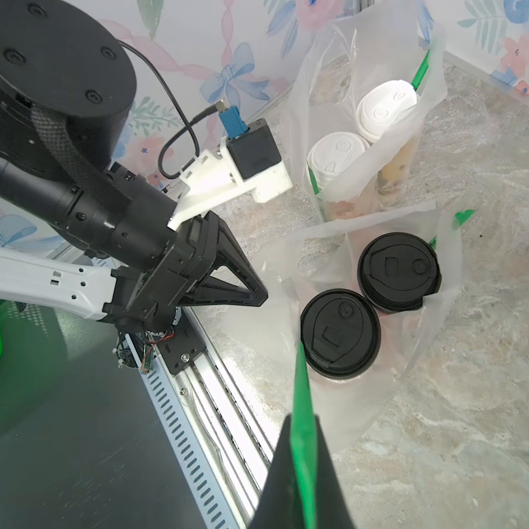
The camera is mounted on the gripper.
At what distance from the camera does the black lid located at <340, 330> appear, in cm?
31.9 cm.
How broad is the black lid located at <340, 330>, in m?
0.084 m.
